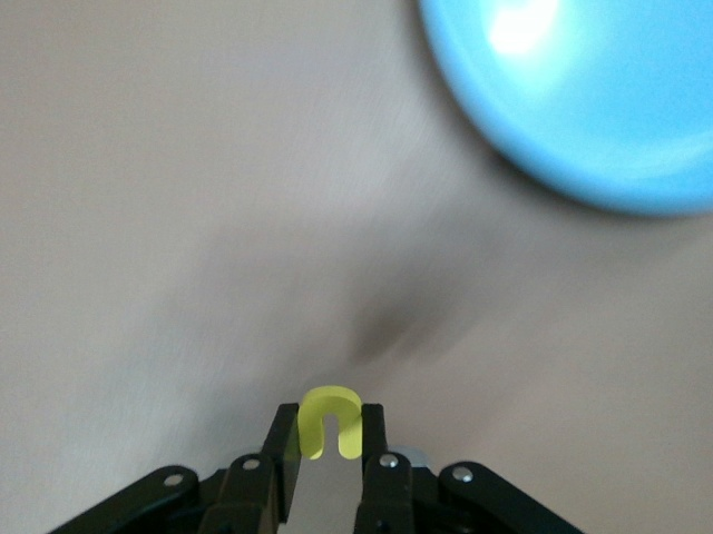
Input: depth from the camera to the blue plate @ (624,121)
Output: Approximately 0.175 meters.
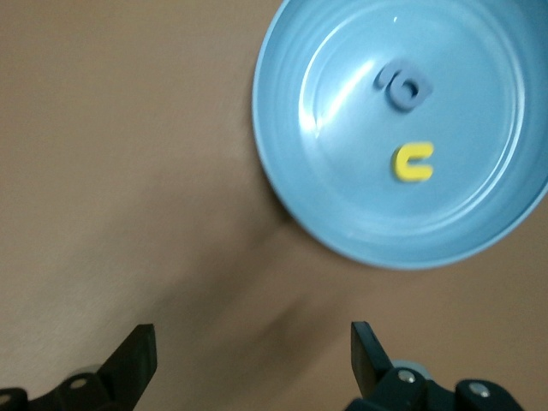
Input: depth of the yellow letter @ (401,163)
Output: Approximately 0.212 meters.
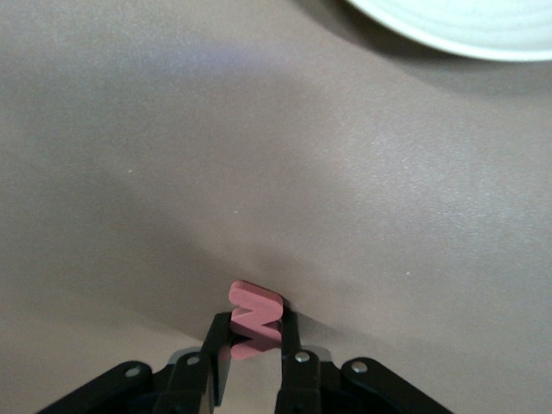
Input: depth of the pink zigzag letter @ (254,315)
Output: Approximately 0.147 meters.
